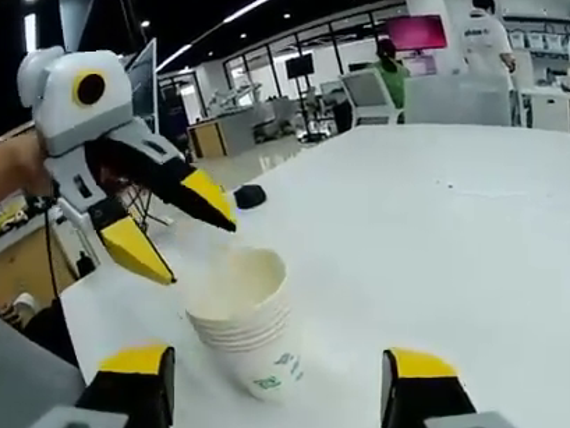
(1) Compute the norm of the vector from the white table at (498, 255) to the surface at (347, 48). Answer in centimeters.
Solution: 553.3 centimeters
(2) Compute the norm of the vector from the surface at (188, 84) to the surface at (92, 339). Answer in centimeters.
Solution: 584.1 centimeters
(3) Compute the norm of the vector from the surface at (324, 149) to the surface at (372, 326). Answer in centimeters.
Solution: 74.3 centimeters
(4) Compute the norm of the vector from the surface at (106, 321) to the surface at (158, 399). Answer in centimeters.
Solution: 37.1 centimeters
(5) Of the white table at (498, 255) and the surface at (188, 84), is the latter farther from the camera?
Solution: yes
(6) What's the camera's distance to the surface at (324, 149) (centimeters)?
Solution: 93.2 centimeters
